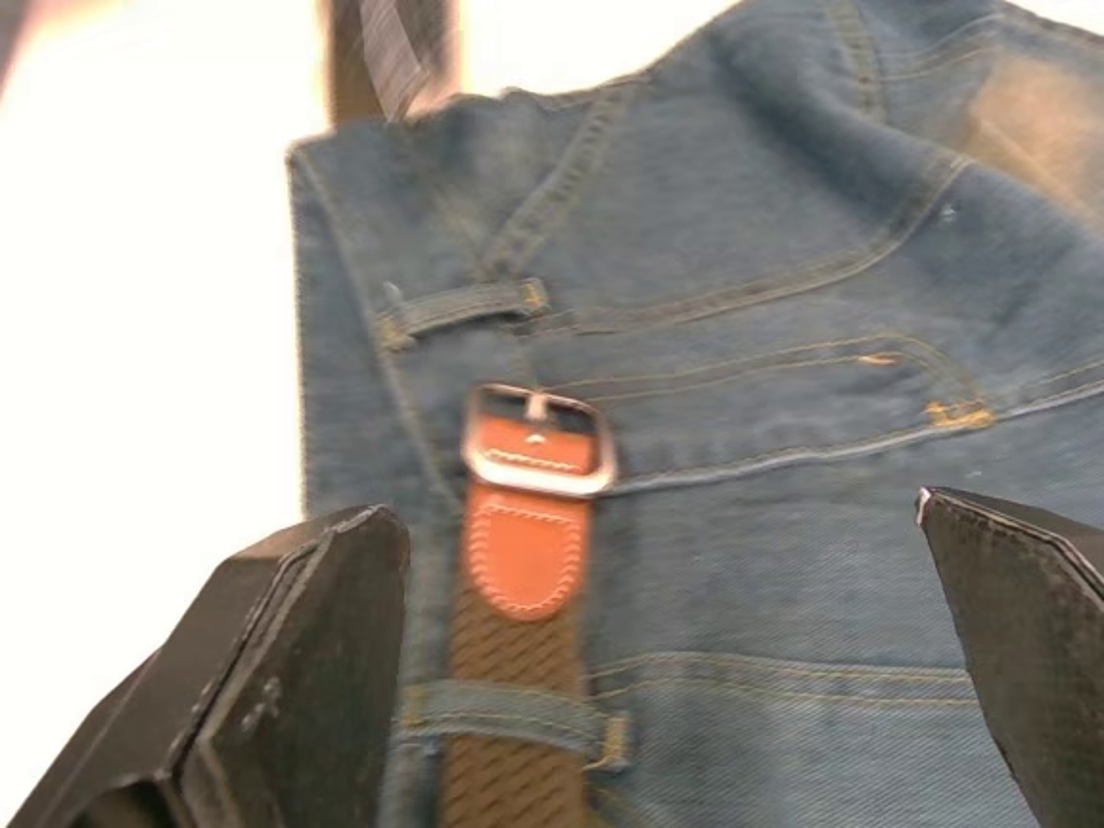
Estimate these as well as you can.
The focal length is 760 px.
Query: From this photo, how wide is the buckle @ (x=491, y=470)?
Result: 4.0 cm
